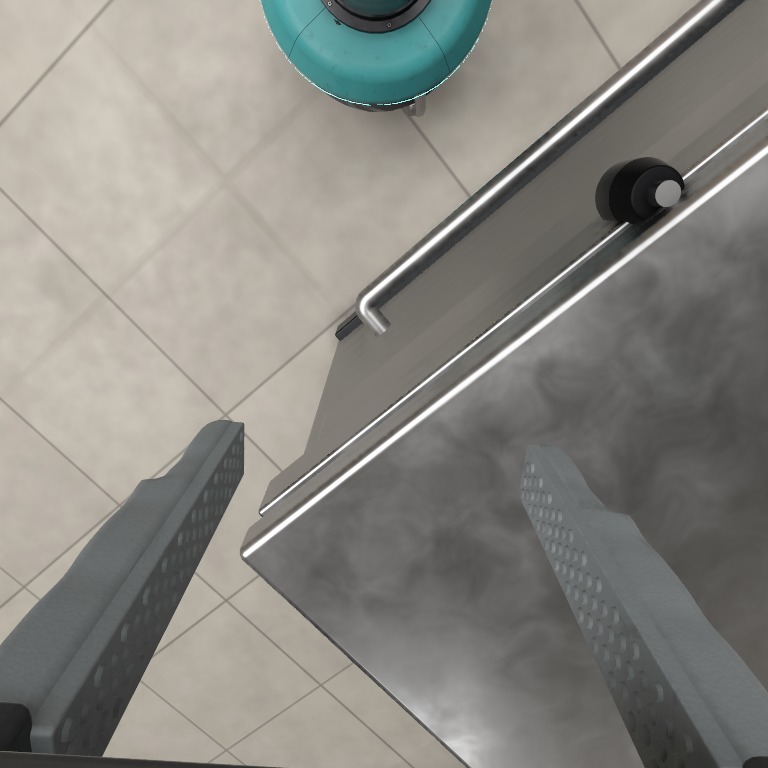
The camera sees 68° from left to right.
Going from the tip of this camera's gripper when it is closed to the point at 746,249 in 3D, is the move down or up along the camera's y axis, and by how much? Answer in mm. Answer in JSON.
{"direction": "up", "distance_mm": 128}

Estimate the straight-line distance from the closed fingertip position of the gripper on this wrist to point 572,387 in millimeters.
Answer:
358

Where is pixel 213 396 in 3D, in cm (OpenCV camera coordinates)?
(-43.0, 3.2, 144.0)

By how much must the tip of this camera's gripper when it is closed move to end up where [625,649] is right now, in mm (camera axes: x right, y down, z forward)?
(41, 23, -69)

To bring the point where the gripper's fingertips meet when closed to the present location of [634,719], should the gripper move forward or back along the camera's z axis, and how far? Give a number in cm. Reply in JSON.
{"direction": "back", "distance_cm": 7.5}

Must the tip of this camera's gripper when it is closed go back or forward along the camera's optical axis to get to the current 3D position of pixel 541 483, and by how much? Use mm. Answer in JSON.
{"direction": "back", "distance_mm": 18}

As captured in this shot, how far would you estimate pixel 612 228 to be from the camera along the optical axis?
499 millimetres

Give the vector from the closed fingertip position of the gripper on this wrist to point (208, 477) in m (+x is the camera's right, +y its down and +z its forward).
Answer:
(-0.040, -0.001, -0.037)

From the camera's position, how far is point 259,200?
4.251ft

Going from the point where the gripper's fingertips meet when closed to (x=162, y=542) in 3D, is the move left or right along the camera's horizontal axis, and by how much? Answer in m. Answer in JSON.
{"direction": "left", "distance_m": 0.041}

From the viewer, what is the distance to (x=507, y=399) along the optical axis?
49.0 cm

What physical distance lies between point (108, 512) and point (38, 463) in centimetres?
21.7

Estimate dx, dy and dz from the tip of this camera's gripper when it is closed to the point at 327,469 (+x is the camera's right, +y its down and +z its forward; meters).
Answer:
(-0.054, 0.060, 0.377)

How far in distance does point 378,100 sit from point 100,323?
2.880 feet

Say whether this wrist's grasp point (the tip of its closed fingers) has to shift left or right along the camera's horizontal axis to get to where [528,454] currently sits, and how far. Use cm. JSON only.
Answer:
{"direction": "right", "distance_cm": 4.1}

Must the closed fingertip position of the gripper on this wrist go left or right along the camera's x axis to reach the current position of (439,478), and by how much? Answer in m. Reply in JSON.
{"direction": "right", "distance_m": 0.050}

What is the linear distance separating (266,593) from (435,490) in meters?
1.272

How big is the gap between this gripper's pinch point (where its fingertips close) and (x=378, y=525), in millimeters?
377

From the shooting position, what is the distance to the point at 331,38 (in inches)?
33.38

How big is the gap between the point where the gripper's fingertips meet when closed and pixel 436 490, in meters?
0.360
